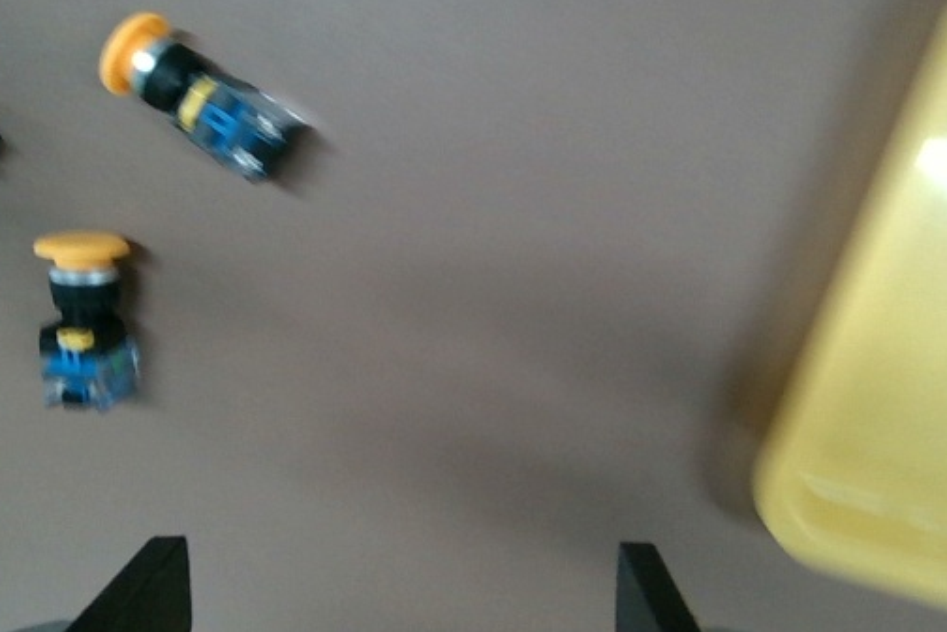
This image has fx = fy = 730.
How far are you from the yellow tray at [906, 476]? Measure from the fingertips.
The gap is 28.8 centimeters.
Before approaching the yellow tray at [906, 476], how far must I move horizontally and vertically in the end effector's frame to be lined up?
The gripper should go 22.6 centimeters right and 4.8 centimeters down.
